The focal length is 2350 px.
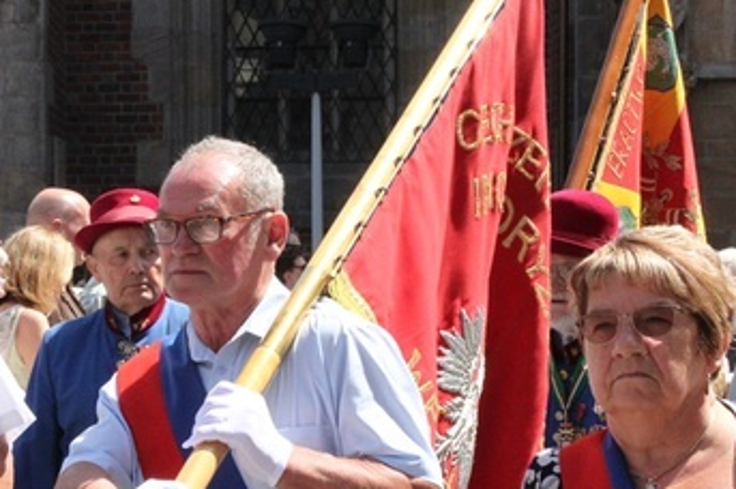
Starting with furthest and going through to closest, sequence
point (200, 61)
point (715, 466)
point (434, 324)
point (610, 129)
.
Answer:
1. point (200, 61)
2. point (610, 129)
3. point (434, 324)
4. point (715, 466)

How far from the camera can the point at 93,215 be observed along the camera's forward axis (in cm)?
615

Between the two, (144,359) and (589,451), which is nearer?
(589,451)

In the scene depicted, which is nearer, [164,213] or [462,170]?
[164,213]

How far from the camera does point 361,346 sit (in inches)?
160

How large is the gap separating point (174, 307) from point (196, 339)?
136 cm

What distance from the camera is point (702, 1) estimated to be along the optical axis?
1434cm

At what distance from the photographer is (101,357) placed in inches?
228

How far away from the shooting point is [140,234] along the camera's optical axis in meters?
6.00

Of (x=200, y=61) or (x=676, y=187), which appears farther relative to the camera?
(x=200, y=61)

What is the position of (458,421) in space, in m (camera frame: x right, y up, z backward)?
(0.19, -0.38, -5.06)

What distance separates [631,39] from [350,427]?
3158 millimetres

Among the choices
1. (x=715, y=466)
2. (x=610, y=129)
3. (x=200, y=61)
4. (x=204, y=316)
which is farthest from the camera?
(x=200, y=61)

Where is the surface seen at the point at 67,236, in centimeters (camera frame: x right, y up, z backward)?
(-101, 3, -788)

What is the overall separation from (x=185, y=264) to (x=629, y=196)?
2885mm

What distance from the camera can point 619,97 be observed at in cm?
674

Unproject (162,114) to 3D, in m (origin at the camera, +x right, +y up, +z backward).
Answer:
(-1.59, 1.01, -18.18)

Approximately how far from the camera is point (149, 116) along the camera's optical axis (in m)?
18.2

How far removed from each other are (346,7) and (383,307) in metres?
13.8

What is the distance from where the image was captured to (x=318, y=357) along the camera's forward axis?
405cm

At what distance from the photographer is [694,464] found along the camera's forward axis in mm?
3550

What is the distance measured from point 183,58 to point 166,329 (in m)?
13.1

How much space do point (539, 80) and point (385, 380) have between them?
1763 millimetres
